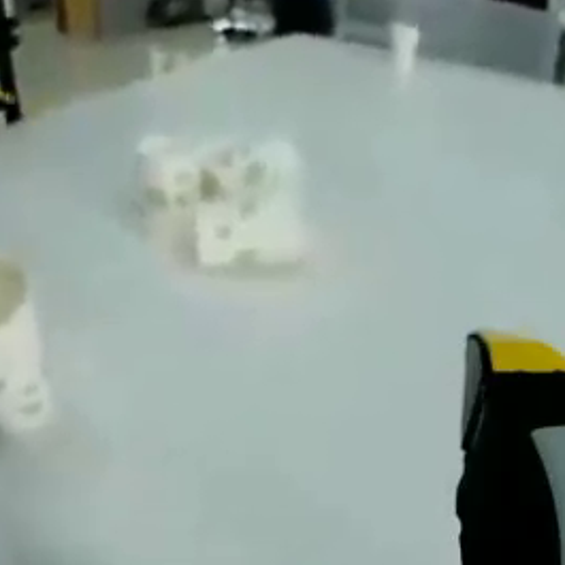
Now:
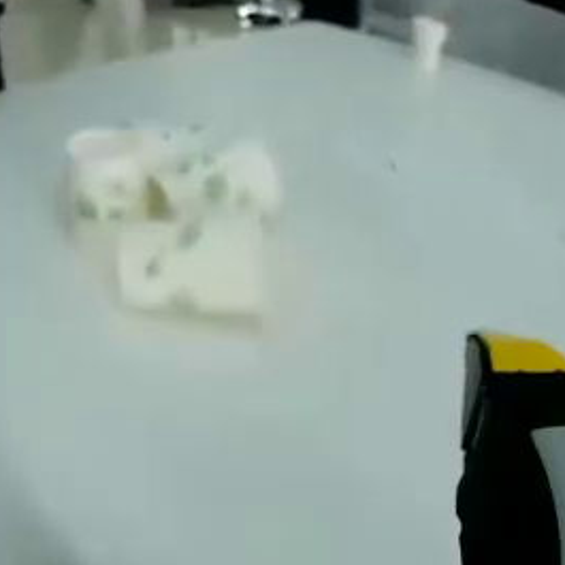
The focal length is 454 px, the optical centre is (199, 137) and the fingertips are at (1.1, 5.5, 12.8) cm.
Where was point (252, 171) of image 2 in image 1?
[283, 158]
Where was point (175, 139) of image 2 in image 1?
[209, 142]
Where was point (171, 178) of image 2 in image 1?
[219, 168]
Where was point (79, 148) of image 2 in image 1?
[148, 148]
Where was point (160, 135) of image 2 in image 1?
[196, 139]
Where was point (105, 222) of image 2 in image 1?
[173, 207]
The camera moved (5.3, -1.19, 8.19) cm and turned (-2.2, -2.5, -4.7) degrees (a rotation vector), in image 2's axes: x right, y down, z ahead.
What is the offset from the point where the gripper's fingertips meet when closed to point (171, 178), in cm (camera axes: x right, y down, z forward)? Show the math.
Match in image 1: (219, 168)
Lens distortion: small
With the camera's turn undone = (219, 168) rotated by (2.2, 2.5, 4.7) degrees = (237, 153)
Parallax in x = 237 − 171 = 66 px
Pixels from centre = 237 − 199 = 38 px
Depth = (focal length × move right − pixels from centre × move ahead) / parallax = (454 × 5.3 − 38 × 8.19) / 66 = (2406.2 − 311.22) / 66 = 2094.98 / 66 = 31.7 cm
Right of the camera = (x − centre x) × depth / focal length = (171 − 199) × 31.7 / 454 = -2.0 cm
Down from the camera = (y − centre y) × depth / focal length = (178 − 137) × 31.7 / 454 = 2.9 cm
From the fingertips = (right, down, depth) − fingertips = (-2.0, 2.9, 31.7) − (1.1, 5.5, 12.8) = (-3.1, -2.6, 18.9) cm
Would the fingertips close on that exact spot? no
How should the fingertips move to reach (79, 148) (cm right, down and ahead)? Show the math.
Match in image 1: (148, 148)
Lens distortion: small
With the camera's turn undone = (148, 148) rotated by (2.2, 2.5, 4.7) degrees = (168, 127)
Parallax in x = 168 − 79 = 89 px
Pixels from centre = 168 − 199 = -31 px
Depth = (focal length × move right − pixels from centre × move ahead) / parallax = (454 × 5.3 − (-31) × 8.19) / 89 = (2406.2 − (-253.89)) / 89 = 2660.09 / 89 = 29.9 cm
Right of the camera ≈ -8.1 cm
Down from the camera ≈ 0.7 cm
From the fingertips = (right, down, depth) − fingertips = (-8.1, 0.7, 29.9) − (1.1, 5.5, 12.8) = (-9.2, -4.8, 17.1) cm
Would the fingertips close on that exact spot? no
